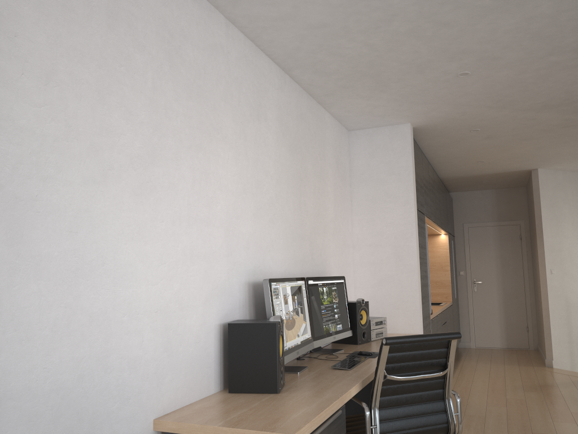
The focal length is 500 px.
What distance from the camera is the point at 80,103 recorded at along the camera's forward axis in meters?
1.72

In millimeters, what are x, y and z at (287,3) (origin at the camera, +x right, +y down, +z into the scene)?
(-7, -1108, 2595)

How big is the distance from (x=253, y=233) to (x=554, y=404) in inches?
150

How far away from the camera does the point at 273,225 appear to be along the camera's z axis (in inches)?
124

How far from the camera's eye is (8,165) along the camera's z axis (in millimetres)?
1448

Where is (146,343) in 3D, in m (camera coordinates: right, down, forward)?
(-0.56, 0.49, 1.95)

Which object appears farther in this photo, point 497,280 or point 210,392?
point 497,280

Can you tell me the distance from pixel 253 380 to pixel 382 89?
8.07 ft

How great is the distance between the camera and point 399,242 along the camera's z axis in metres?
4.65

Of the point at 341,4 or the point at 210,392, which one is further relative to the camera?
the point at 341,4

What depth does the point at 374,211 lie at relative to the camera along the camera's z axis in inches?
188

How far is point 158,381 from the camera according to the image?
2.01 metres

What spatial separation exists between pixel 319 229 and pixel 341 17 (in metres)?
1.68

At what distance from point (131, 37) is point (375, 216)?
3210 millimetres

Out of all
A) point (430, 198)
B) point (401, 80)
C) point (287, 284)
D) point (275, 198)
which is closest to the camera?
point (287, 284)

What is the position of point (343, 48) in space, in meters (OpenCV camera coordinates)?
(0.34, -1.05, 3.13)

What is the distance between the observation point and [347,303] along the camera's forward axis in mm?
3910

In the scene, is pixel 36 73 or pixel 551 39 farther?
pixel 551 39

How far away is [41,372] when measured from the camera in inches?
59.2

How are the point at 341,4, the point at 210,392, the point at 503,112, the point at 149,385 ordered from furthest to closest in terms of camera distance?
the point at 503,112
the point at 341,4
the point at 210,392
the point at 149,385

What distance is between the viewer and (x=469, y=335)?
8.58m

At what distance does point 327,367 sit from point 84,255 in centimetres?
177

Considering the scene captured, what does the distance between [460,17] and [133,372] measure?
245 centimetres
